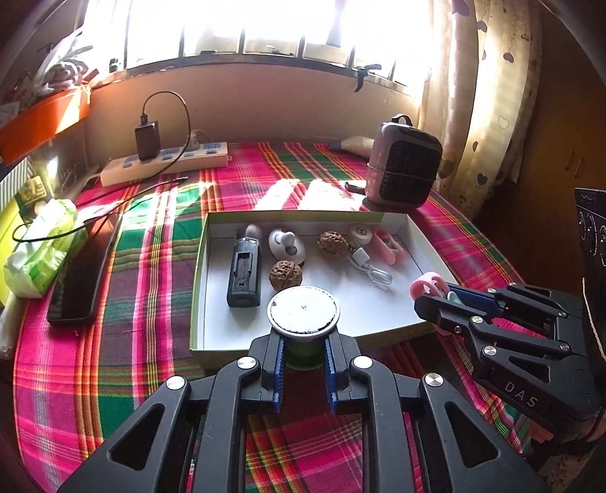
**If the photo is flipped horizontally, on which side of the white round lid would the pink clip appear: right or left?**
left

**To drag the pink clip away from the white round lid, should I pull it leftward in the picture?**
no

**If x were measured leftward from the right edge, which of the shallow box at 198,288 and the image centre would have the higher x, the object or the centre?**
the object

